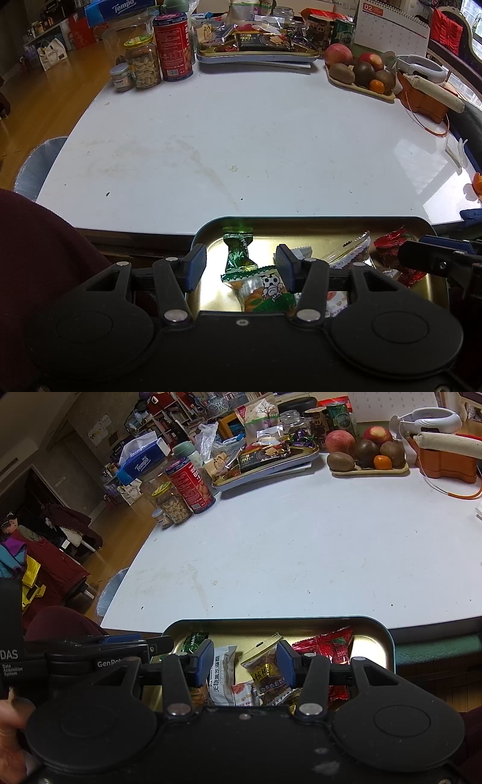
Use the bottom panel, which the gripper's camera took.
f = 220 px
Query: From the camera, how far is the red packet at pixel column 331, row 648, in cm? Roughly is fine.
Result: 20 centimeters
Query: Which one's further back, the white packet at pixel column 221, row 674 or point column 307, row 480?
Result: point column 307, row 480
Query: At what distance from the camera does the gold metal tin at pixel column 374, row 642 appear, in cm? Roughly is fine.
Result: 20 centimeters
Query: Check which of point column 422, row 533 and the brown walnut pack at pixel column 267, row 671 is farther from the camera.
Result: point column 422, row 533
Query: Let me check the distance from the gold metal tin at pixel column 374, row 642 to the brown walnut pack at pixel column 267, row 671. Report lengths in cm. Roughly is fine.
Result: 12 centimeters
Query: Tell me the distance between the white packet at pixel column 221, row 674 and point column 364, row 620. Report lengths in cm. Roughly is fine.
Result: 17 centimeters
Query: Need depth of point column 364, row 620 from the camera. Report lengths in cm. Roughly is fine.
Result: 20 centimeters
